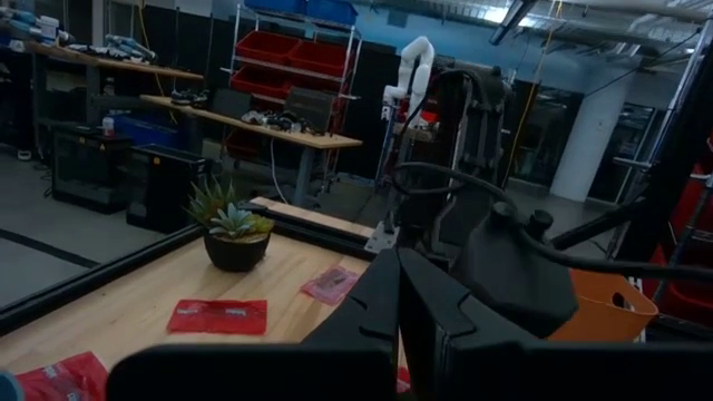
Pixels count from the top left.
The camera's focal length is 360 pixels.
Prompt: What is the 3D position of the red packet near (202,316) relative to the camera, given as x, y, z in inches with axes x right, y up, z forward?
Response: (-7.6, -5.5, 17.4)

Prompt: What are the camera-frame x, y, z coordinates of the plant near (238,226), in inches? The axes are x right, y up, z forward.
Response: (-6.8, -1.3, 20.6)

